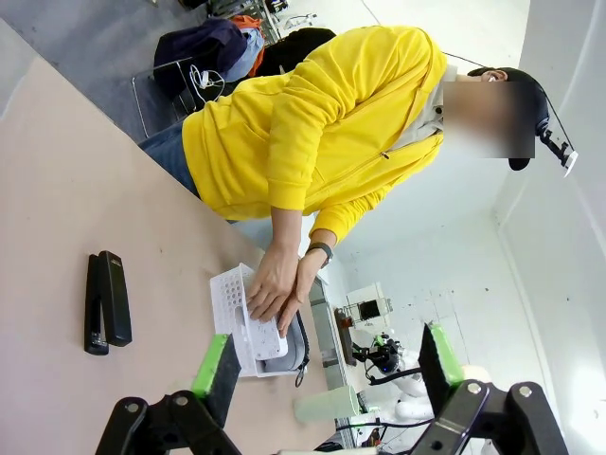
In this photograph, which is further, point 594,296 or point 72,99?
point 594,296

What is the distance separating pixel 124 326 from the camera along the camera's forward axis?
0.328m

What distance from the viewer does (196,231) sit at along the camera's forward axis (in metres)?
0.658

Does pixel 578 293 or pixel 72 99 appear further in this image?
pixel 578 293

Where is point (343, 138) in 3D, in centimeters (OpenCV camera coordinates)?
(8.9, -21.1, 75.4)

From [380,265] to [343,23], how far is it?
7.703 ft

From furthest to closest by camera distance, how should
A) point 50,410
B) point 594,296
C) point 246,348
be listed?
point 594,296, point 246,348, point 50,410

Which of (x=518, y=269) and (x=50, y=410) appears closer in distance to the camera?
(x=50, y=410)

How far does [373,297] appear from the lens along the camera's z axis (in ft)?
7.733

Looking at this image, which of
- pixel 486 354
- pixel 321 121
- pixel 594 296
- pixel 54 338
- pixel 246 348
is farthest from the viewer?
pixel 486 354

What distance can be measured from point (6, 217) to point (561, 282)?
339.4cm

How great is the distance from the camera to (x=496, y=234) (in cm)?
324.8

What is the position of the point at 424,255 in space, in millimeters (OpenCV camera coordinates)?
(1239, 236, 3383)

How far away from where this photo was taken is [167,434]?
9.2 cm

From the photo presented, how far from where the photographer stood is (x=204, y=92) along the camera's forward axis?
189.1 cm

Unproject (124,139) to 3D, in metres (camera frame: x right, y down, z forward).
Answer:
(-0.292, -0.151, 0.496)

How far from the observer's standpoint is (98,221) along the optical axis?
402 millimetres

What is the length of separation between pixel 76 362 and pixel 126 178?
0.293 m

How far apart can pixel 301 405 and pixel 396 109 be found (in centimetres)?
76.4

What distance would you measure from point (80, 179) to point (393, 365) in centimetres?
105.3

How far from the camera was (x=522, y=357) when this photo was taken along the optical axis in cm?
265.2

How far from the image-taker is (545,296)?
2.663 meters

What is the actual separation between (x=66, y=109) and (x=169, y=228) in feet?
0.883
